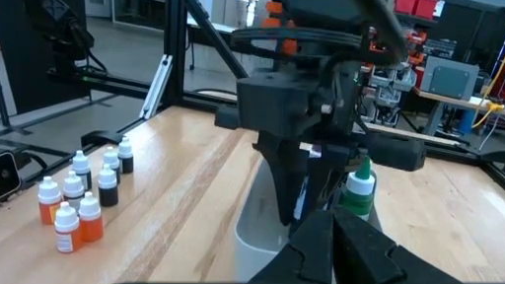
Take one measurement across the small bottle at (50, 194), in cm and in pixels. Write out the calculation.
Actual span ≈ 4.8 cm
Edge pixels: (50, 177), (50, 224)
Apparent span = 224 - 177 = 47 px
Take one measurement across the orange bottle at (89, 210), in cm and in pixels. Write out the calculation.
Actual span ≈ 4.9 cm
Edge pixels: (87, 192), (93, 241)
Apparent span = √((93 - 87)² + (241 - 192)²) = 49 px
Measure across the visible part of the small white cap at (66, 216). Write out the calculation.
Actual span ≈ 2.7 cm
Edge pixels: (66, 202), (66, 232)
Apparent span = 232 - 202 = 30 px
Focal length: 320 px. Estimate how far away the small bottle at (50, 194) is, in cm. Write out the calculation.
Distance from the camera = focal length · actual span / apparent span = 320 · 4.8 / 47 = 32.7 cm
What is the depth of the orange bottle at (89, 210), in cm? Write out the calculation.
Distance from the camera = focal length · actual span / apparent span = 320 · 4.9 / 49 = 32.0 cm
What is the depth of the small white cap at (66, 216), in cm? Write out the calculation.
Distance from the camera = focal length · actual span / apparent span = 320 · 2.7 / 30 = 28.8 cm
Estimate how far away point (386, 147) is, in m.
0.22
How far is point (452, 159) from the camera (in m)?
0.73
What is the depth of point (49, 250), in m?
0.29
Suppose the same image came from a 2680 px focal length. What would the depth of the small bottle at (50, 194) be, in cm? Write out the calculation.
Distance from the camera = focal length · actual span / apparent span = 2680 · 4.8 / 47 = 273.7 cm
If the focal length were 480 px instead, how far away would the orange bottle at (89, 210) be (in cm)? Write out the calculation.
Distance from the camera = focal length · actual span / apparent span = 480 · 4.9 / 49 = 48.0 cm
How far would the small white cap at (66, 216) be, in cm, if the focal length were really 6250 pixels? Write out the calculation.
Distance from the camera = focal length · actual span / apparent span = 6250 · 2.7 / 30 = 562.5 cm
